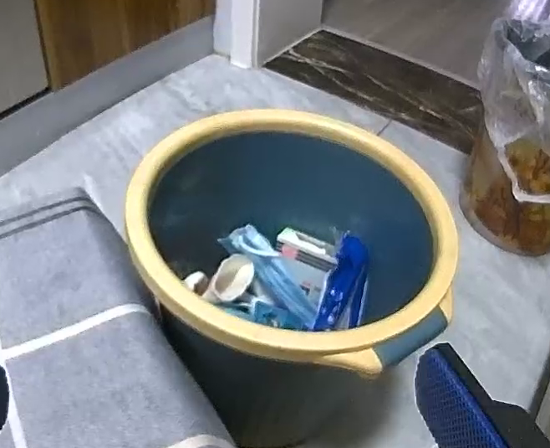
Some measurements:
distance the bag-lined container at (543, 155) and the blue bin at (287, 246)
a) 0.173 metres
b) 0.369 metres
b
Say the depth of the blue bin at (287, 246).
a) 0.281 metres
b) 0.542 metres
b
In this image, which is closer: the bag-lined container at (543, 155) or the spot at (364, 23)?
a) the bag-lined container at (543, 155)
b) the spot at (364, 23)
a
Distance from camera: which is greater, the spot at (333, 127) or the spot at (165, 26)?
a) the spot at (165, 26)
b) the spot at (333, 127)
a
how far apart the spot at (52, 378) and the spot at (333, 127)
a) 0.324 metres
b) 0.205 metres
a
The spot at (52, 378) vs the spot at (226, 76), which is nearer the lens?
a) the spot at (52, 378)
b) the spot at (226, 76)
a
